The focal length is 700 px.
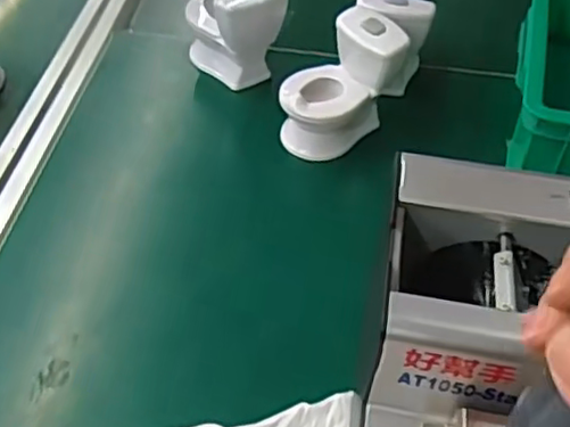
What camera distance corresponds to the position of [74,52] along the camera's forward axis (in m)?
0.687

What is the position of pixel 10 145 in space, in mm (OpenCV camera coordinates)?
(-230, -57, 586)

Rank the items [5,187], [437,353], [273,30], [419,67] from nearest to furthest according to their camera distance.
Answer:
[437,353] < [5,187] < [273,30] < [419,67]

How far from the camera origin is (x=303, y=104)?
56.2 centimetres

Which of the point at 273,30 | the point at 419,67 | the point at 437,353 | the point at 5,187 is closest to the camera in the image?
the point at 437,353

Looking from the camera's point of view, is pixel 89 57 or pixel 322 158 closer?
pixel 322 158

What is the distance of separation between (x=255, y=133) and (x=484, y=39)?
258 millimetres

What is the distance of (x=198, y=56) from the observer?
0.672 m

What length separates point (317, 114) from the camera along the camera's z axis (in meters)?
0.564

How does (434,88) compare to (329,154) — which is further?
(434,88)

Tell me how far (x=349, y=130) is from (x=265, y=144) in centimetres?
9.3

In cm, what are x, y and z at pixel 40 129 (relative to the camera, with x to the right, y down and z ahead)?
(-21.1, -7.3, 60.2)

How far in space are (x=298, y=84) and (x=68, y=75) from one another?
22.9 cm

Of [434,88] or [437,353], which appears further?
[434,88]

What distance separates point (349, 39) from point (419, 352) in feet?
1.094

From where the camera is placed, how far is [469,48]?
2.309 feet

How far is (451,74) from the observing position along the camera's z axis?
26.69 inches

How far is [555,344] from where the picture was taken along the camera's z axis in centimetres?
20.1

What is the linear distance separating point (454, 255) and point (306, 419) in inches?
5.44

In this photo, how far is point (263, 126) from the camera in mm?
653

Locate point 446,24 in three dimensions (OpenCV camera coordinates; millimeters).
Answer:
(175, -205, 761)

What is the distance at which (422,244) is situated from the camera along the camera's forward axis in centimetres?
39.3

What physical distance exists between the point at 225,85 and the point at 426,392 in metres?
0.386
